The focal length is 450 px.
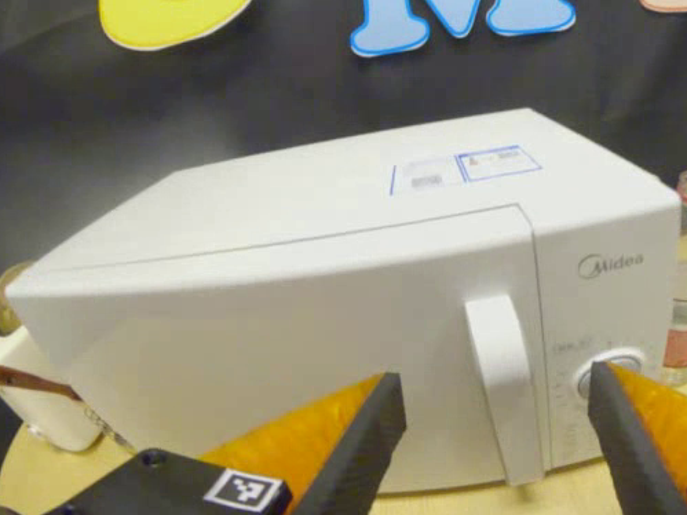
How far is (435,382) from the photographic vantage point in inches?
9.22

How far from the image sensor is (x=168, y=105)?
26.41 inches

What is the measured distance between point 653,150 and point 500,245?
2.219 feet

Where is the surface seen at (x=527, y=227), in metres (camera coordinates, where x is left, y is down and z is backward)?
(-0.082, -0.014, -0.184)

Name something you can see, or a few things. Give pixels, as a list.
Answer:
- dial [628, 361]

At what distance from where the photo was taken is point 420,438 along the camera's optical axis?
0.268 meters

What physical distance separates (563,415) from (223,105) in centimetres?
67.6

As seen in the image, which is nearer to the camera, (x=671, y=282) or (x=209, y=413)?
(x=671, y=282)

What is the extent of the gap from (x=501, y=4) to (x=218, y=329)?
669mm

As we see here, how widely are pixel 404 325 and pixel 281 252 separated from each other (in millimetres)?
74

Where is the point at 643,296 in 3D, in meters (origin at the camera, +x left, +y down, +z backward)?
(-0.154, 0.030, -0.192)

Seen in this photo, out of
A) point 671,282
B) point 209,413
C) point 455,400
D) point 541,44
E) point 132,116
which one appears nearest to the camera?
point 671,282

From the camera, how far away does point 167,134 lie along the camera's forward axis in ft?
2.279

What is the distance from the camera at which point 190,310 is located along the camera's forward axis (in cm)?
23.4

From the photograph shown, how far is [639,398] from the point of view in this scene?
0.106 m

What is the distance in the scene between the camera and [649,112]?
0.594 meters

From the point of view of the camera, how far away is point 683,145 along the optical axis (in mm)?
602

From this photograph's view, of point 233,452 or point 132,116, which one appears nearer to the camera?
point 233,452
